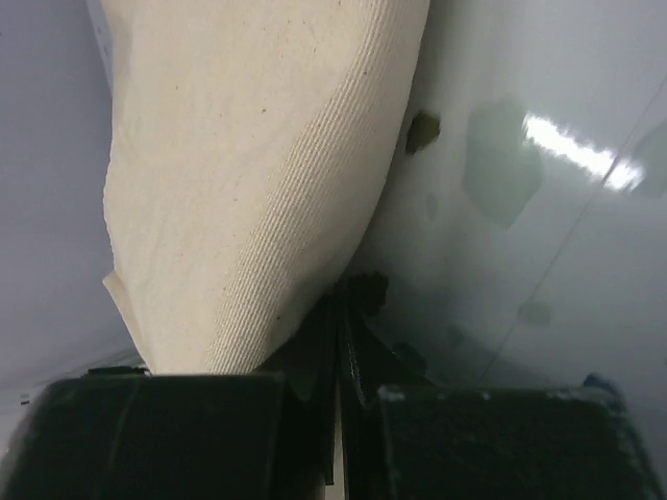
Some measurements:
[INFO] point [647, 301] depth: 6.3 cm
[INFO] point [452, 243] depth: 9.5 cm
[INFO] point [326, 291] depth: 12.0 cm
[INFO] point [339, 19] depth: 8.3 cm
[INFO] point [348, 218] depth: 10.0 cm
